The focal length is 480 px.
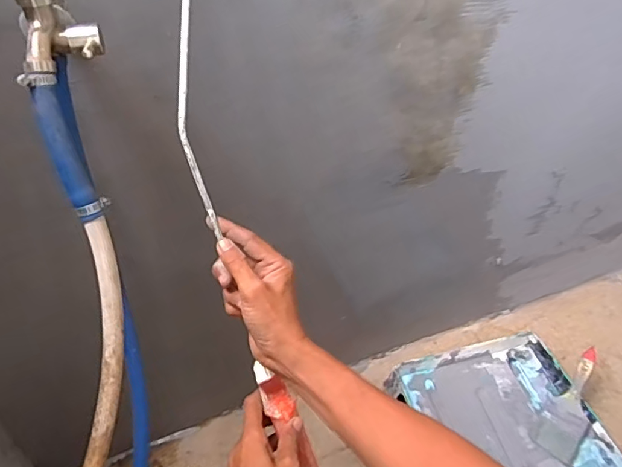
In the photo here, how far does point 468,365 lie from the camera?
36.19 inches

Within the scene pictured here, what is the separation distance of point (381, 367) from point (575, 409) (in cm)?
34.8

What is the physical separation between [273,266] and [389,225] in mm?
368

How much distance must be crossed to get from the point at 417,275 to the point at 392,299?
0.218 feet

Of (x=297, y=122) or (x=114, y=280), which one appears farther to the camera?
(x=297, y=122)

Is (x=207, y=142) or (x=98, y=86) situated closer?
(x=98, y=86)

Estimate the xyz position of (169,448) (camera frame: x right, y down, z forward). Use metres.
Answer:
(-0.237, 0.360, 0.897)

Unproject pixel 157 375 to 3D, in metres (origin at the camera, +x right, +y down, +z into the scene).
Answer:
(-0.243, 0.222, 0.830)

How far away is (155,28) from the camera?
1.634 feet

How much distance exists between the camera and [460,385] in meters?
0.895

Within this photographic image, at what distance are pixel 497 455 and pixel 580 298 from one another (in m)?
0.446

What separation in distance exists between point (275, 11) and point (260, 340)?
34.9cm

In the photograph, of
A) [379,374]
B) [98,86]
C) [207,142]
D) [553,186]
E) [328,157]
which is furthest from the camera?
[379,374]

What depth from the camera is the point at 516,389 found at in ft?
2.902

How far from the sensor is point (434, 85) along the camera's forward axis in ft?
2.082

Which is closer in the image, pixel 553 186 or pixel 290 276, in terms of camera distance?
pixel 290 276

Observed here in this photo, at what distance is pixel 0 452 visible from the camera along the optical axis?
75.8cm

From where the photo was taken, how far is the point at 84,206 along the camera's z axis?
1.398ft

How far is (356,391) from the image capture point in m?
0.432

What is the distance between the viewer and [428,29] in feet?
1.897

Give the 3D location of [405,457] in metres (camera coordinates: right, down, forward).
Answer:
(0.079, 0.178, 0.410)

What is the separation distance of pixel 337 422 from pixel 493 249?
0.611m

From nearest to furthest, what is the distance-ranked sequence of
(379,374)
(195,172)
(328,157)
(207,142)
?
(195,172), (207,142), (328,157), (379,374)
